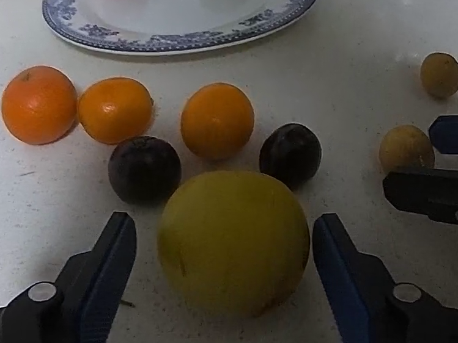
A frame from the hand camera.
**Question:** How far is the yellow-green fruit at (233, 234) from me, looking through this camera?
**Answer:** Close to 9.7 cm.

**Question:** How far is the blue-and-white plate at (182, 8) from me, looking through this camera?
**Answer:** Close to 25.9 cm.

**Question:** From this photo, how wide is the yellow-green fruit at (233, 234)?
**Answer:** Around 4.5 cm, I'd say.

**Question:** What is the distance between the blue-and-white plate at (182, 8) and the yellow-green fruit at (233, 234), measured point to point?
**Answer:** Looks like 20.0 cm.

